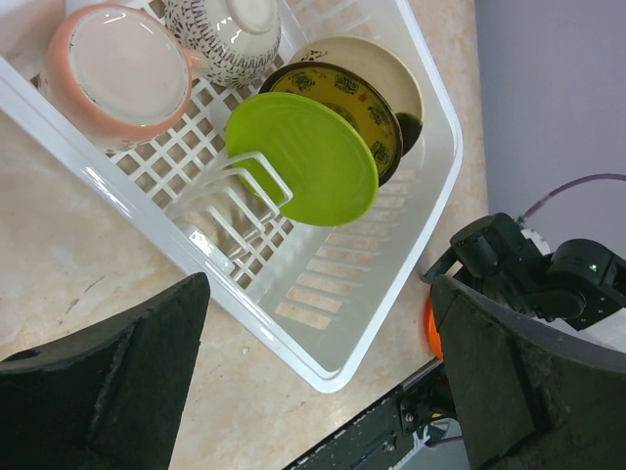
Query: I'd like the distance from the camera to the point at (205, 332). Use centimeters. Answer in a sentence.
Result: The estimated depth of the point at (205, 332) from the camera is 38.9 centimeters.
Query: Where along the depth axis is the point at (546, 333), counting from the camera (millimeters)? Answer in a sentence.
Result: The distance from the camera to the point at (546, 333) is 90 millimeters.
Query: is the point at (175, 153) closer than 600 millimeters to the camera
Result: Yes.
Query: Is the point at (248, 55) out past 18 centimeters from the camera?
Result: Yes.
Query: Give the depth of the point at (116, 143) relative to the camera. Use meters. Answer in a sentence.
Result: The point at (116, 143) appears at a camera distance of 0.272 meters.
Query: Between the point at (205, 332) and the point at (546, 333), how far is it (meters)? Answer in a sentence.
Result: The point at (546, 333) and the point at (205, 332) are 0.351 meters apart.
